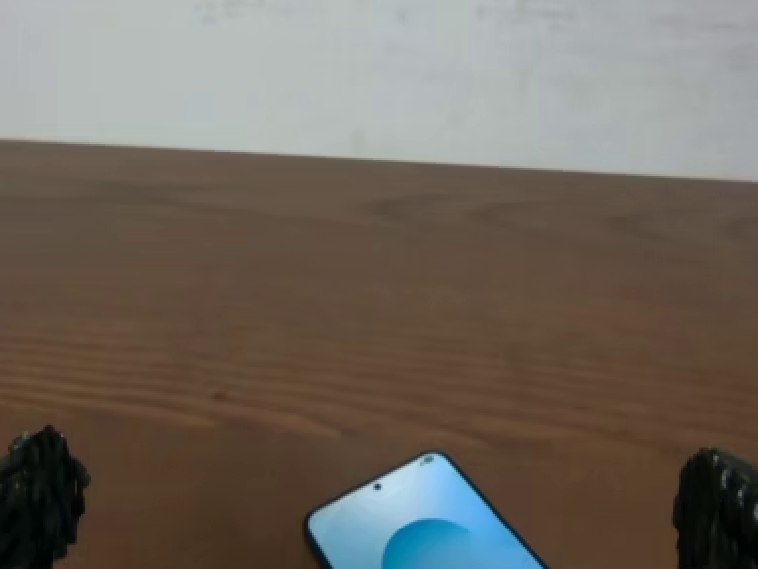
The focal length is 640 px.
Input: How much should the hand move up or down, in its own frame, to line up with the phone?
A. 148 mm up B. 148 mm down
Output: B
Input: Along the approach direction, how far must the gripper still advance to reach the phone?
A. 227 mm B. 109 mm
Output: B
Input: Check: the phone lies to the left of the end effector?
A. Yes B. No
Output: B
